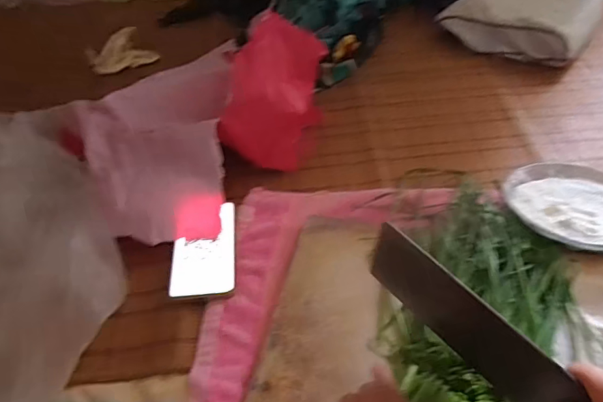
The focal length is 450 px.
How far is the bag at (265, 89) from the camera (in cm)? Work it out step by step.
Edges: (289, 21), (255, 165)
Real span ~ 22.9 cm
Span in pixels = sqrt((289 - 255)**2 + (165 - 21)**2) = 148 px
Depth = focal length * real span / span in pixels = 450 * 22.9 / 148 = 69.6 cm
